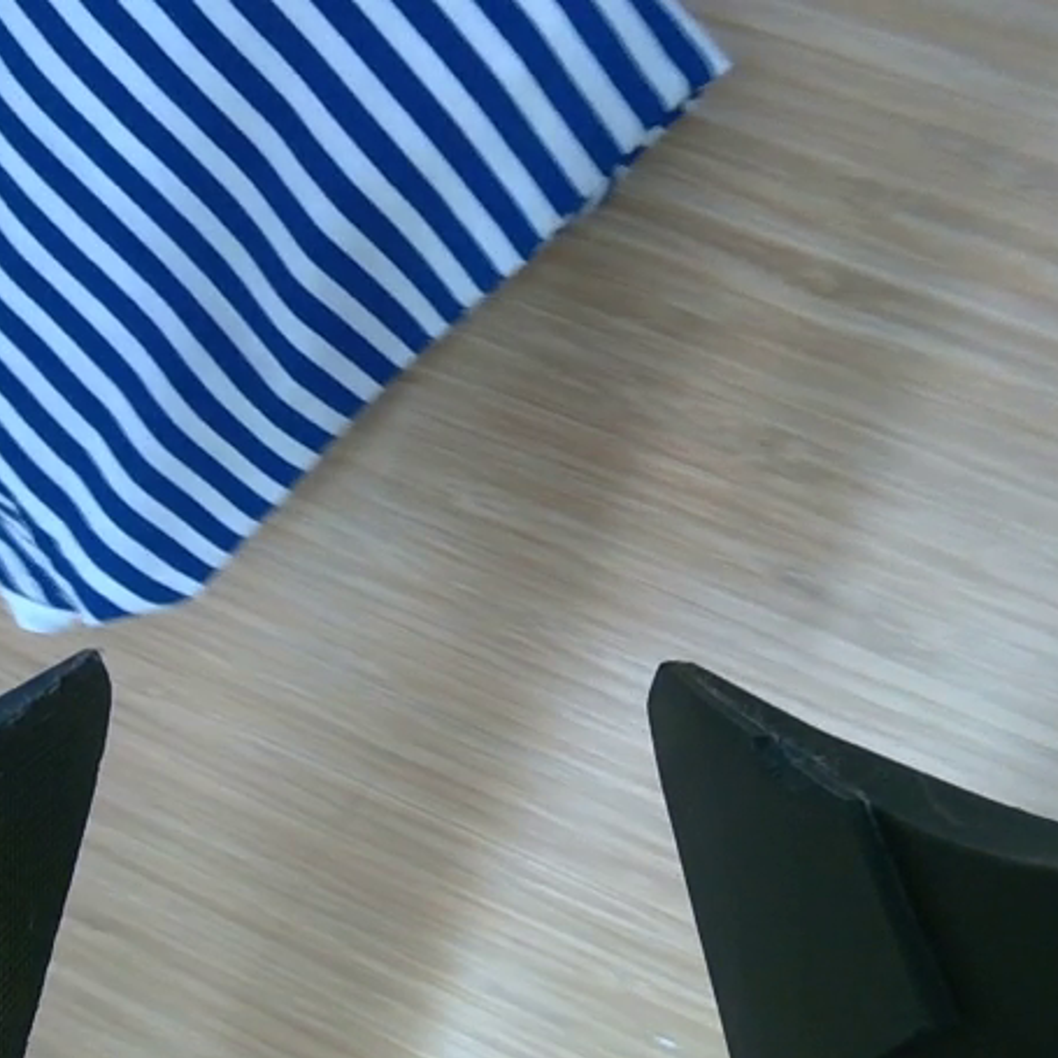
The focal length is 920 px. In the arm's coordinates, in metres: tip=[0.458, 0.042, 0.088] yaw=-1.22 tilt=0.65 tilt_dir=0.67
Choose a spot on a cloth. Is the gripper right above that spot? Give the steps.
Cloth: pixel (124, 245)
Spot straight below the gripper: (460, 564)
Offset right in the image: about -0.062 m
Offset up in the image: about 0.069 m
Image right, in the arm's axes = (cos(yaw), sin(yaw)) = (cos(-1.22), sin(-1.22)) = (0.344, -0.939)
Image up, in the arm's axes = (-sin(yaw), cos(yaw)) = (0.939, 0.344)
Move = offset right * image right + offset up * image up = -0.062 * (0.344, -0.939) + 0.069 * (0.939, 0.344) = (0.043, 0.082) m
New position = tip + move = (0.458, 0.042) + (0.043, 0.082) = (0.501, 0.124) m
Length of the move = sqrt(0.043^2 + 0.082^2) = 0.093 m
Lined up (within 0.02 m)? 0.093 >= 0.02, so no
